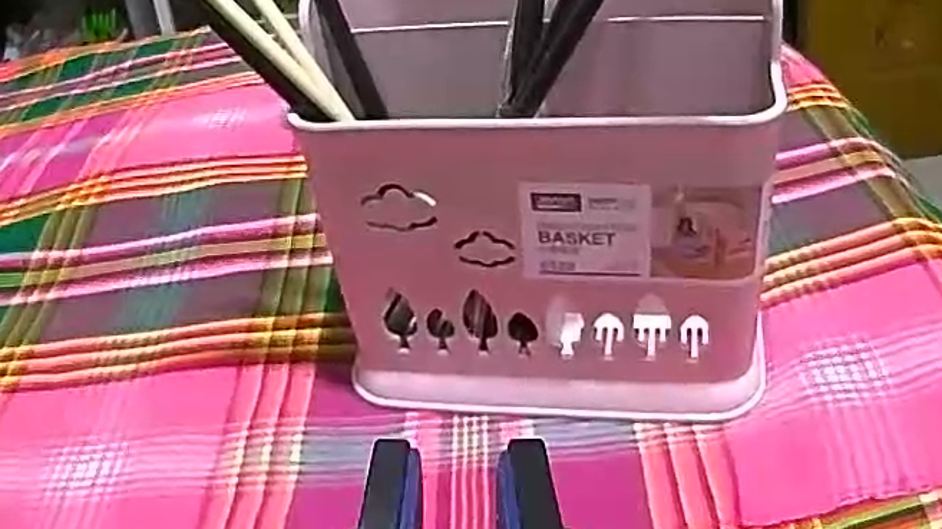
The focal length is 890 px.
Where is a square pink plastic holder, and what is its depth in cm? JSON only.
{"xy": [571, 258], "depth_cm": 26.4}
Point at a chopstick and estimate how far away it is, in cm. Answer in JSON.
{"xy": [364, 96], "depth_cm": 29.1}
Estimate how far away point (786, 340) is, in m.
0.30
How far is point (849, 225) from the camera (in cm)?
34.9
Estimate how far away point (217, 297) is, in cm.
37.8
